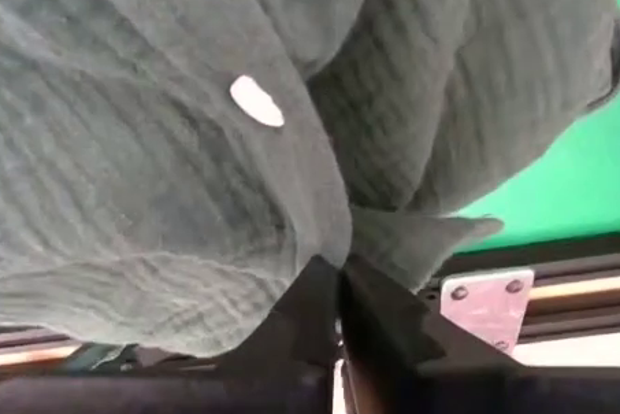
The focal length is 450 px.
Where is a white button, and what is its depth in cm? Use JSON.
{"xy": [253, 99], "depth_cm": 10.0}
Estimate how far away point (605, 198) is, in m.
0.236
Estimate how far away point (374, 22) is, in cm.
10.6
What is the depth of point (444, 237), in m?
0.126
